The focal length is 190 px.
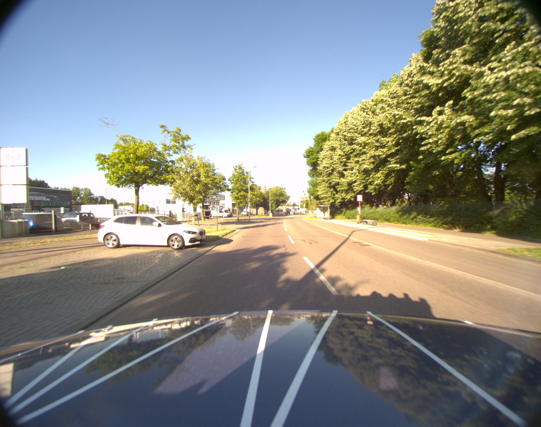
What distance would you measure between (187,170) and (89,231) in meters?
9.49

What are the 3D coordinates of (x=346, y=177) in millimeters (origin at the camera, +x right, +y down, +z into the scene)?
(11371, -5407, 28573)

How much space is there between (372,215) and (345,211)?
1373 cm

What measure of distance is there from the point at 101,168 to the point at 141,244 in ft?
36.2

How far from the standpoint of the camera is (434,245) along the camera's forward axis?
8798mm

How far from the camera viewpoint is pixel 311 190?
41.2 m

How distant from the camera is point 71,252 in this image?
7.88m

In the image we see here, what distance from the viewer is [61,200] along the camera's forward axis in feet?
178

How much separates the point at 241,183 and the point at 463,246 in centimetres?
2609

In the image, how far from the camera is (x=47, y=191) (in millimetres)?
51537

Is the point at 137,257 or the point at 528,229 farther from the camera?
the point at 528,229

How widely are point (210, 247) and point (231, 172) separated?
79.1ft

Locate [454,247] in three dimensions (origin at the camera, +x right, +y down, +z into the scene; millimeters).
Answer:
(7623, 1406, 7888)

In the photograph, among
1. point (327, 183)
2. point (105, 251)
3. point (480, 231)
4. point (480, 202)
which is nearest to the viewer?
point (105, 251)

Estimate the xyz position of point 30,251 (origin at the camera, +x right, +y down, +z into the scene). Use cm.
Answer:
(-975, 156, 780)

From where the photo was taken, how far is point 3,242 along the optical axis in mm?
9856

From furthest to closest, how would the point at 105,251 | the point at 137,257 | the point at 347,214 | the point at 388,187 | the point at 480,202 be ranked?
the point at 347,214
the point at 388,187
the point at 480,202
the point at 105,251
the point at 137,257

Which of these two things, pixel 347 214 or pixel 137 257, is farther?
pixel 347 214

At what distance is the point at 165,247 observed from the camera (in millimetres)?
7899

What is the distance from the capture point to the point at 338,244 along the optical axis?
382 inches

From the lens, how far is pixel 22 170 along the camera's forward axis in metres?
11.6

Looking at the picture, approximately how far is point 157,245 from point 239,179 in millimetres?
24121
